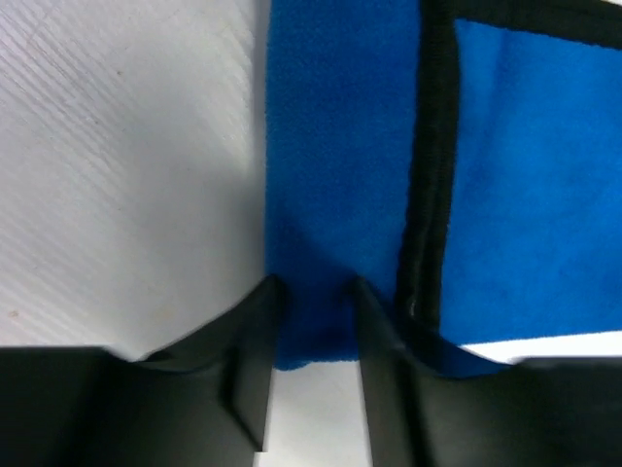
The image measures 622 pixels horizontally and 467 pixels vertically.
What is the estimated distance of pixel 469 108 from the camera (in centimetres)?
13.6

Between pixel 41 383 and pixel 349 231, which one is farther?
pixel 349 231

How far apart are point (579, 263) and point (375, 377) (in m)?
0.14

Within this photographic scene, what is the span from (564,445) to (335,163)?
0.368 feet

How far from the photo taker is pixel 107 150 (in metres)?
0.12

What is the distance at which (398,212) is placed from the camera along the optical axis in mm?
144

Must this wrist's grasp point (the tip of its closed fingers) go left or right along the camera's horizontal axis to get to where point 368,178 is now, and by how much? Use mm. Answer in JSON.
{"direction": "right", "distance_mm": 19}

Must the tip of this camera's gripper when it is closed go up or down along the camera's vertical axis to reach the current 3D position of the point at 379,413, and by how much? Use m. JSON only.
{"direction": "down", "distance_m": 0.025}

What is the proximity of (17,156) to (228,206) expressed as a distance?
64mm

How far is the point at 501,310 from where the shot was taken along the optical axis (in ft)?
0.57

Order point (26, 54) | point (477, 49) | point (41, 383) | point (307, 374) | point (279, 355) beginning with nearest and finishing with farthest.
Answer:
point (41, 383)
point (26, 54)
point (477, 49)
point (279, 355)
point (307, 374)

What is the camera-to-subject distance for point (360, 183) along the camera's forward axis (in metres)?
0.14

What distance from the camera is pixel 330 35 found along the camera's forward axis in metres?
0.12

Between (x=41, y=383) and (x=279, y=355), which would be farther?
(x=279, y=355)

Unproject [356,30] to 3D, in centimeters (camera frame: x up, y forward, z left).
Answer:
(6.6, 11.9, -1.2)

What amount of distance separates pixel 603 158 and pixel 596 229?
0.107 feet

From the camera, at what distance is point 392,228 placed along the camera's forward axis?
0.475 feet

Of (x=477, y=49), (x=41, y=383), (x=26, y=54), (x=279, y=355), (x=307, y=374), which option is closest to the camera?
(x=41, y=383)

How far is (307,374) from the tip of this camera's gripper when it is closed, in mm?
51

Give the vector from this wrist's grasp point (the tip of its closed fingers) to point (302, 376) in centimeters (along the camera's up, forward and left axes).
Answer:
(-4.5, 2.5, 0.6)

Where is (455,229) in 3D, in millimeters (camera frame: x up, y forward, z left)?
(4, 153, -55)

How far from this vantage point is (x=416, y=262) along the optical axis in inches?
5.85

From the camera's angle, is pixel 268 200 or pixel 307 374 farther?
pixel 307 374

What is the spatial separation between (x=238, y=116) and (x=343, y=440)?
0.549ft

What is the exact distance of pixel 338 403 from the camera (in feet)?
0.62

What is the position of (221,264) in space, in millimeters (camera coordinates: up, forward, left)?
(-9, 144, 37)

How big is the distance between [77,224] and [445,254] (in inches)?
5.32
